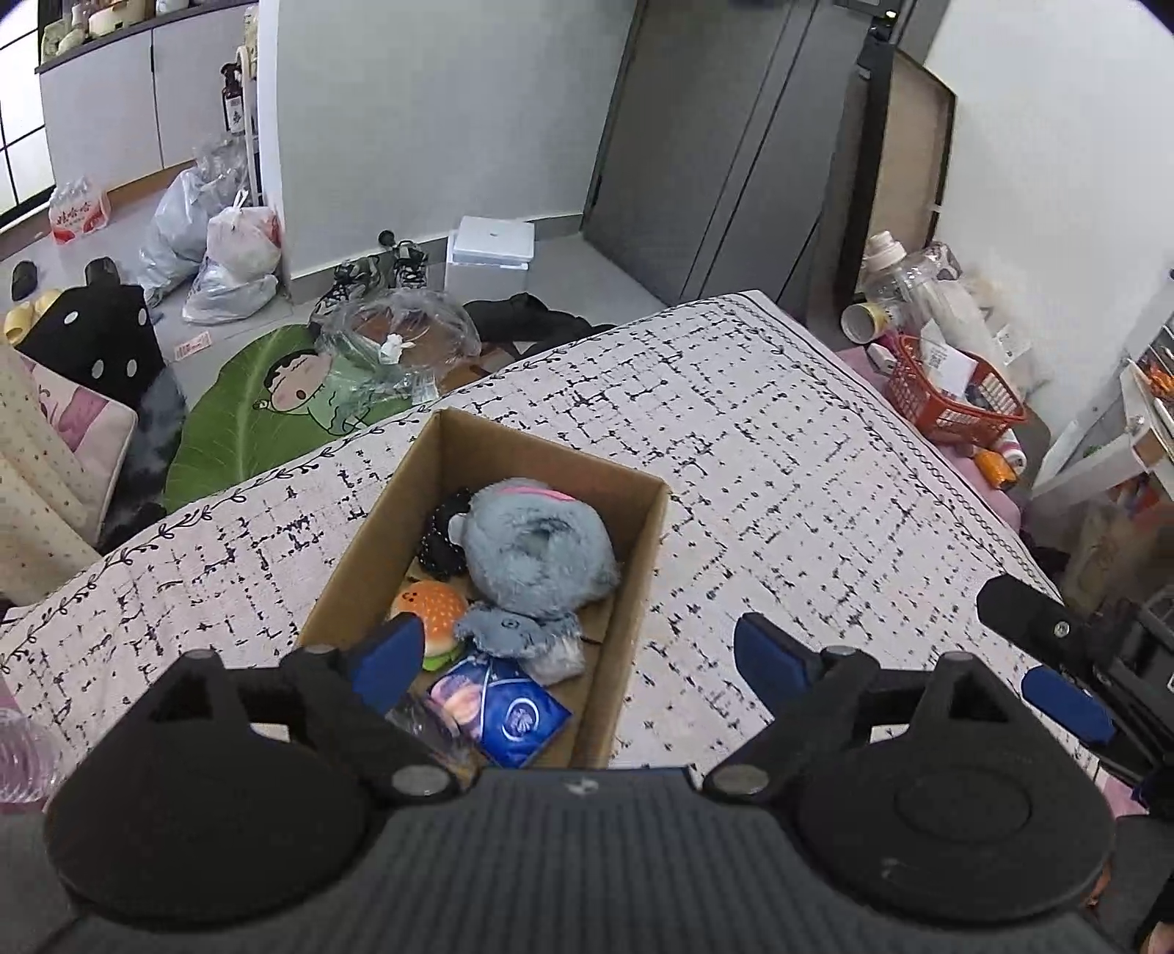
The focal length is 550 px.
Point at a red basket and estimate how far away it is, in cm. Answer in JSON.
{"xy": [947, 422], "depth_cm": 54.9}
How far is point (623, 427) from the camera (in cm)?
46.7
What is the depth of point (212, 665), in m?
0.077
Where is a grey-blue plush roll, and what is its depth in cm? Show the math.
Location: (540, 558)
Endpoints: (468, 568), (604, 526)
Span in the image = √((604 − 468)² + (568 − 526)²) = 142 px
Physical span ≈ 8.1 cm
Depth = focal length × physical span / span in the image = 550 × 8.1 / 142 = 31.4 cm
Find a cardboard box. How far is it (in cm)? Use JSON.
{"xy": [458, 448], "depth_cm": 34.0}
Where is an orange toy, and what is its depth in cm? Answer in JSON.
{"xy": [438, 604], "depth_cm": 31.1}
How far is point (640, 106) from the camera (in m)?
1.183
